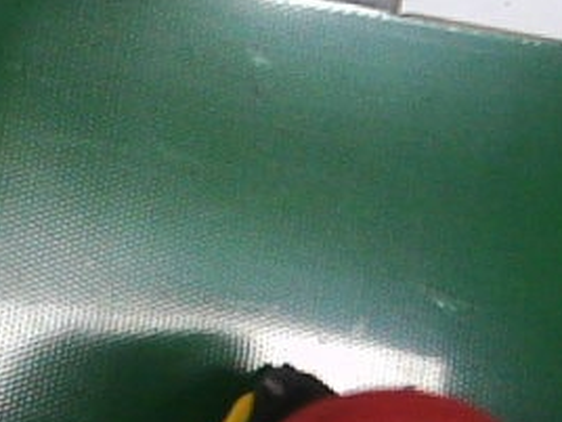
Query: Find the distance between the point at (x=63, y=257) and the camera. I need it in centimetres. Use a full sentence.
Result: The point at (x=63, y=257) has a depth from the camera of 18.0 centimetres.
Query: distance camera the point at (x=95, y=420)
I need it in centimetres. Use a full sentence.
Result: The point at (x=95, y=420) appears at a camera distance of 17.6 centimetres.
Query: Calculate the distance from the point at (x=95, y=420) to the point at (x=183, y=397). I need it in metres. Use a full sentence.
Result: A straight line from the point at (x=95, y=420) to the point at (x=183, y=397) would be 0.016 metres long.
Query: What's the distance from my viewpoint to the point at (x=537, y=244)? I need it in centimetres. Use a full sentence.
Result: In camera coordinates, the point at (x=537, y=244) has a depth of 18.8 centimetres.
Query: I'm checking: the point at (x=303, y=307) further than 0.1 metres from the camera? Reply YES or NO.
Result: YES.
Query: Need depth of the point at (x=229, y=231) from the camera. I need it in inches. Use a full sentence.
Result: Seen from the camera, the point at (x=229, y=231) lies at a depth of 7.2 inches.
